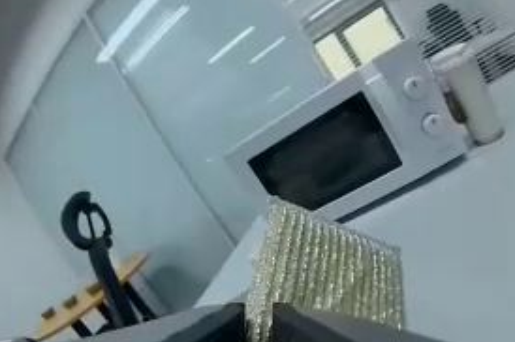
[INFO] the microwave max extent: 38.8 cm.
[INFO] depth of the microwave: 47.5 cm.
